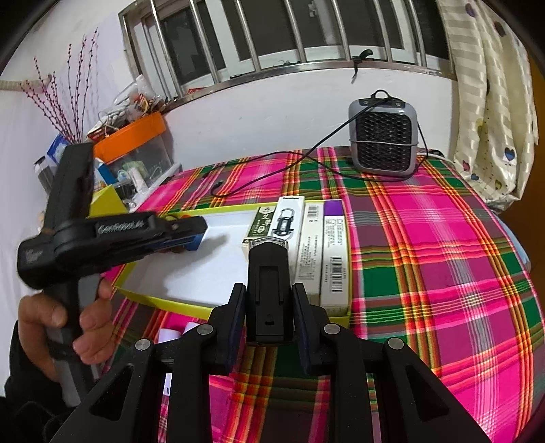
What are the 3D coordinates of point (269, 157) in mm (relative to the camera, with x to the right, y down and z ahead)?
(-5, -186, 484)

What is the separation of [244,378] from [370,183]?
1.062ft

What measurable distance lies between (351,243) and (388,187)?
0.144 metres

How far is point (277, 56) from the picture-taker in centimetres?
49.5

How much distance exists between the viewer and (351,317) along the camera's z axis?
0.167 metres

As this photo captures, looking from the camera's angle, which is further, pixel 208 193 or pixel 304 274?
pixel 208 193

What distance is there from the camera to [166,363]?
62mm

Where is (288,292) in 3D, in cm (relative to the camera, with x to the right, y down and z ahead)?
(1.0, 3.2, 11.3)

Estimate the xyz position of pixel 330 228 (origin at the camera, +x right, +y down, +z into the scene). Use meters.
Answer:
(0.059, -0.006, 0.203)

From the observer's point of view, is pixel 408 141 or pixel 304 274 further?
pixel 408 141

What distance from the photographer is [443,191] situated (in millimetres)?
258

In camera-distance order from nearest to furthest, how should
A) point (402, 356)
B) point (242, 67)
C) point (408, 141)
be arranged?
point (402, 356)
point (408, 141)
point (242, 67)

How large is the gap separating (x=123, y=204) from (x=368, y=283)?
1.898 feet

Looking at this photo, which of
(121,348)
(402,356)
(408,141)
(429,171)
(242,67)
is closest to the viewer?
(402,356)

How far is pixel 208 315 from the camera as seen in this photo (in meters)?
0.181

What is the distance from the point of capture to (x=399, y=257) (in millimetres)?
198

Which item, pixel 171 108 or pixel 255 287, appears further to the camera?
pixel 171 108

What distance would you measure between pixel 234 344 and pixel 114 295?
0.976 feet

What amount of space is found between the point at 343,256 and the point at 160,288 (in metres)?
0.226

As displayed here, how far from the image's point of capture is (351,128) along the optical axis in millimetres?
298

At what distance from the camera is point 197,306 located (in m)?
0.173

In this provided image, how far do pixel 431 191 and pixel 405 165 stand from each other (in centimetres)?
6.1

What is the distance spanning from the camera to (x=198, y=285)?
0.763ft
